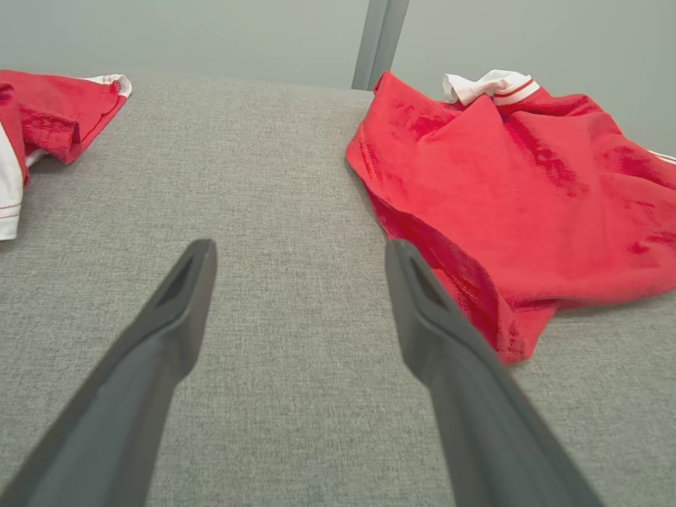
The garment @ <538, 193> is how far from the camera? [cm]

About 32.7 centimetres from the camera.

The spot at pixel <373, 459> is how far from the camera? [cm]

About 18.0 centimetres from the camera.

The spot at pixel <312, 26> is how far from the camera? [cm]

About 69.8 centimetres from the camera.

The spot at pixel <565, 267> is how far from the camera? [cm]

About 27.0 centimetres from the camera.

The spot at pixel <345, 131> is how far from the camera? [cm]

About 36.2 centimetres from the camera.

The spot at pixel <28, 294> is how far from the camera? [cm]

About 18.8 centimetres from the camera.

